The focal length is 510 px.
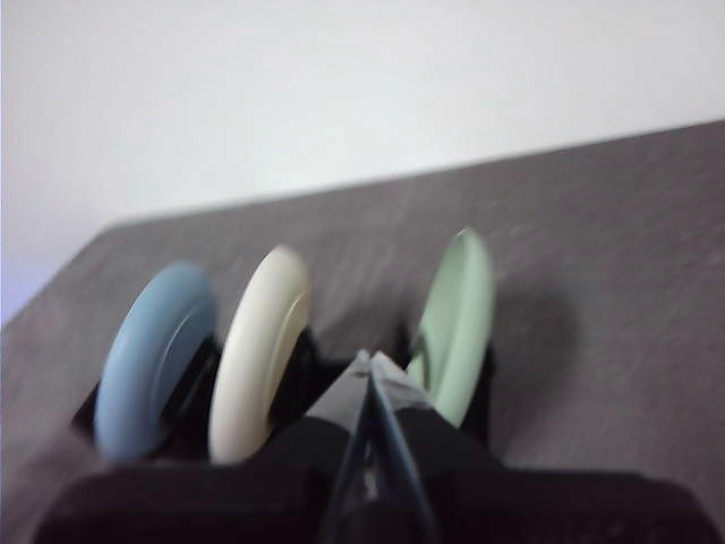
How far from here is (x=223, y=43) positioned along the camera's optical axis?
0.776 metres

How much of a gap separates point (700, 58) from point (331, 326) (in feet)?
1.882

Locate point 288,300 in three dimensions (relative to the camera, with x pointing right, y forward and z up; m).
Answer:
(-0.069, 0.420, -0.025)

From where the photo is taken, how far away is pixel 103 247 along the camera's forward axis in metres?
1.009

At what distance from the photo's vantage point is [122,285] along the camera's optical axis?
0.859 meters

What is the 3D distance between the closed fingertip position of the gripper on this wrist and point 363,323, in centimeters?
47.2

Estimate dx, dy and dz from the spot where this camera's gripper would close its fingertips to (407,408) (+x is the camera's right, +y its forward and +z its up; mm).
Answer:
(7, -34, -1)

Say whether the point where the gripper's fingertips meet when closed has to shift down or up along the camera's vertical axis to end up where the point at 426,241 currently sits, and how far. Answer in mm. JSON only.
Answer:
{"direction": "up", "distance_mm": 64}

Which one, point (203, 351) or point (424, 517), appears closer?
point (424, 517)

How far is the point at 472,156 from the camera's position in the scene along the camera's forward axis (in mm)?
804

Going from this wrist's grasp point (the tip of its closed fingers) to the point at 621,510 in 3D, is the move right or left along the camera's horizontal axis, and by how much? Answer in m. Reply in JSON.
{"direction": "right", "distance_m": 0.026}

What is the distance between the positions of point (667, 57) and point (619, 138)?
115 millimetres

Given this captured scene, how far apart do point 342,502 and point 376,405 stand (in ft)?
0.093

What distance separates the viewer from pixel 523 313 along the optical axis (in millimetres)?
535

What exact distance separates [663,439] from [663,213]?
0.945 ft

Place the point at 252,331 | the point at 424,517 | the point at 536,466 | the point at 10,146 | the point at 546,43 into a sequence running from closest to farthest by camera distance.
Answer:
the point at 424,517 < the point at 252,331 < the point at 536,466 < the point at 546,43 < the point at 10,146

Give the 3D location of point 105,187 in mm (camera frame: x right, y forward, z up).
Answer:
(-531, 1027, 166)

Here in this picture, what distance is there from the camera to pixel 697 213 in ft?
1.844

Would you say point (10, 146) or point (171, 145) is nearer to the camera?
point (171, 145)

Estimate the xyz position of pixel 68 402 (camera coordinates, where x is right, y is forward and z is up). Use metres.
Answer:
(-0.393, 0.665, -0.172)

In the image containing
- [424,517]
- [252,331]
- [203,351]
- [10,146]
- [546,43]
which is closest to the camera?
[424,517]

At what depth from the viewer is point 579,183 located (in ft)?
2.205

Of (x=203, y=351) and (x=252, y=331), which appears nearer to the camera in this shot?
(x=252, y=331)

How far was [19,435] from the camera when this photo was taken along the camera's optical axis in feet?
2.113

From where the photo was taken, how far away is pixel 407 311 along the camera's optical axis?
597 mm

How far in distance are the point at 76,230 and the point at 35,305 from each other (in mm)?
279

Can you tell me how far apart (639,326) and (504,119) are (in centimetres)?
39.4
